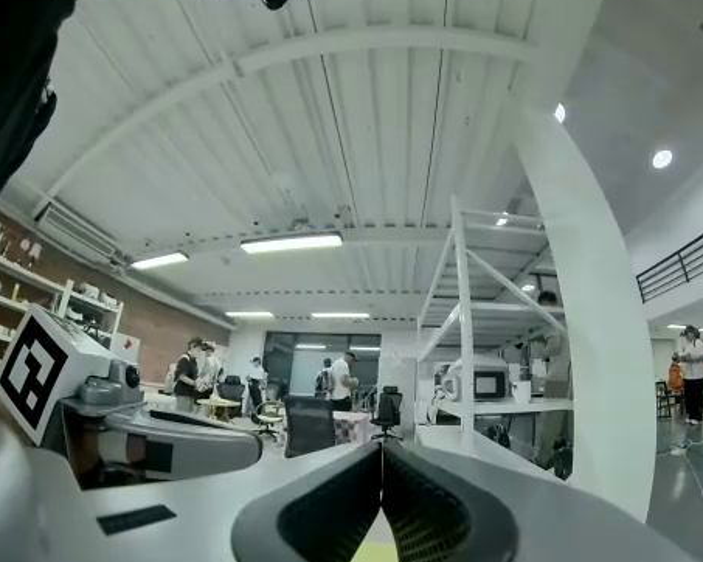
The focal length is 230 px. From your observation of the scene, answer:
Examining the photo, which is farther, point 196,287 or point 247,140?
point 196,287

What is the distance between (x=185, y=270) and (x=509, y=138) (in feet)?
17.080

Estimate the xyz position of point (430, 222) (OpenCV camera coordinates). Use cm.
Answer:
(89.1, -69.1, 261.8)

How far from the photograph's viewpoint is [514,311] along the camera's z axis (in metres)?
0.873

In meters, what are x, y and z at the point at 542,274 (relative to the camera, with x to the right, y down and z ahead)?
(5.161, -0.402, 5.254)

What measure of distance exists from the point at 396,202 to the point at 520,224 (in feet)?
5.014

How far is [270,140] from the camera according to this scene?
187.7 cm

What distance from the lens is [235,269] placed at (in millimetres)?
4092

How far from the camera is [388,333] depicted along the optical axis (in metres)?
4.941

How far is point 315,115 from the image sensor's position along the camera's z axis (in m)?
1.667

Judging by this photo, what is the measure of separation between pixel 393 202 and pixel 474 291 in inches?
49.54

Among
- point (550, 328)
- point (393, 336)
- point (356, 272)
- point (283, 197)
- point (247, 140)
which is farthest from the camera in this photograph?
point (393, 336)

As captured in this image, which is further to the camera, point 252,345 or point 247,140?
point 252,345

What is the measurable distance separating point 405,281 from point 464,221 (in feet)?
9.839

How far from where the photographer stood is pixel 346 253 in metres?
3.406

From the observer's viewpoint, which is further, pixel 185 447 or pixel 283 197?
pixel 283 197

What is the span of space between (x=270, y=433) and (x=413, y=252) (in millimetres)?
4154

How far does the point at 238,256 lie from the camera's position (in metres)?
3.706

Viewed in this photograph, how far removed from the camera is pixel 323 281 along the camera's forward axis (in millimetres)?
4307

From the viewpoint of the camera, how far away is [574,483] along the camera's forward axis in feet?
1.347

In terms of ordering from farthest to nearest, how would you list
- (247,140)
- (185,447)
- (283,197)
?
1. (283,197)
2. (247,140)
3. (185,447)

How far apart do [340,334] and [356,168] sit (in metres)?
3.617

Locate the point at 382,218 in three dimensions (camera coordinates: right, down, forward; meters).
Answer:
(0.339, -0.716, 2.652)
